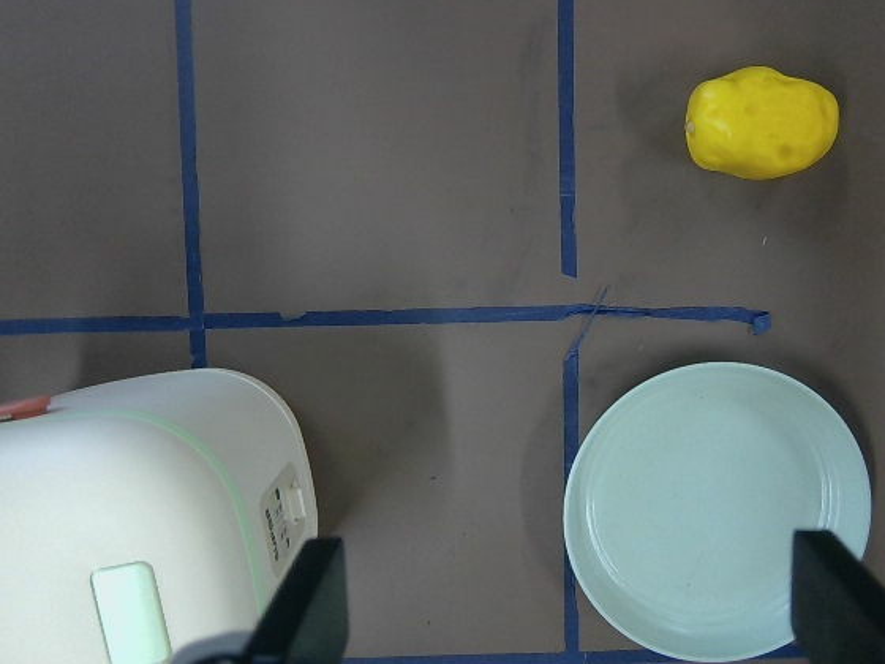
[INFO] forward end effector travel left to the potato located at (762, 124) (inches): 11
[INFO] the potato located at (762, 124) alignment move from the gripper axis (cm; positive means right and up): (13, 13)
